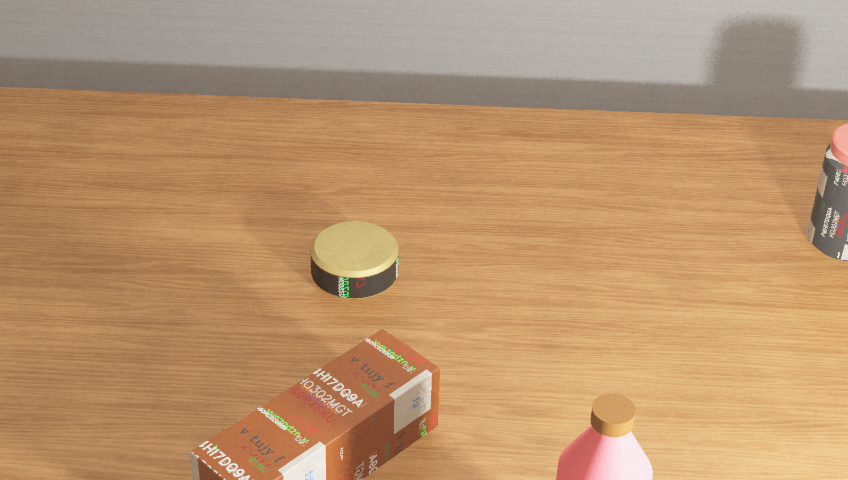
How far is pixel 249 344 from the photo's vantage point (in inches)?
53.83

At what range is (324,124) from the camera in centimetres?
165.2

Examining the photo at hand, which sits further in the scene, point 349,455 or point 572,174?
point 572,174

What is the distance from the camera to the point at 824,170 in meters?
1.45

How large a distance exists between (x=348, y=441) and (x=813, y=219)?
565 millimetres

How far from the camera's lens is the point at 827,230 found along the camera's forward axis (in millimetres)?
1467

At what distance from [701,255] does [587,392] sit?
0.24 metres

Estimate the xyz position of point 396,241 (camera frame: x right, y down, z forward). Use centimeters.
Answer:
(-2.7, 0.1, 144.1)

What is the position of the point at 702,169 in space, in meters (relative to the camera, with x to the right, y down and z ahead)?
(0.300, -0.076, 1.601)

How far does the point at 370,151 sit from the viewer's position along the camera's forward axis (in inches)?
63.50

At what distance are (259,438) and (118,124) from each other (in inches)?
22.93

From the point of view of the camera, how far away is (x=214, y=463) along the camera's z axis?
3.795ft

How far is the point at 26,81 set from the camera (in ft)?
6.02

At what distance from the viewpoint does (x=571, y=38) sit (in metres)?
1.77

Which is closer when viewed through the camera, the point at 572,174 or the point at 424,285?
the point at 424,285

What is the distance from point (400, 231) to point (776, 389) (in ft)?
1.33

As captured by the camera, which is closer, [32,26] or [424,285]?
[424,285]

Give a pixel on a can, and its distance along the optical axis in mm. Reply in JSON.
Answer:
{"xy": [354, 260], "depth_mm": 1411}
